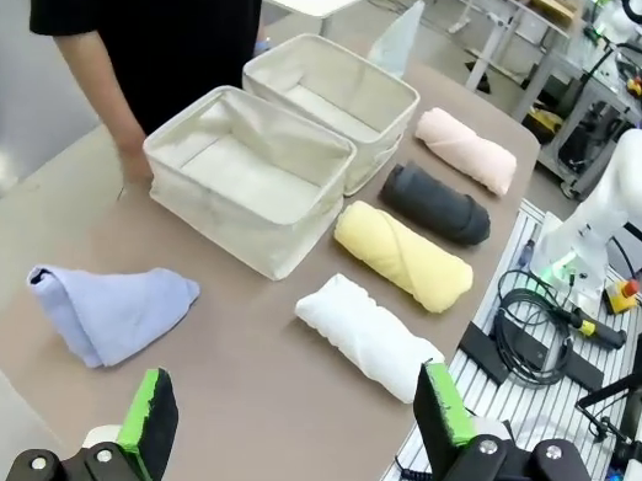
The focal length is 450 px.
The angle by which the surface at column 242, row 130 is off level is 85 deg.
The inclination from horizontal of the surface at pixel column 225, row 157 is 2 deg.
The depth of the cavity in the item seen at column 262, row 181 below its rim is 12.5 cm.
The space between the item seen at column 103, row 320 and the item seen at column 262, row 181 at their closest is 7.8 cm.
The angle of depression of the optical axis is 54 deg.
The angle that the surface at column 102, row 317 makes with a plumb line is 23 deg.
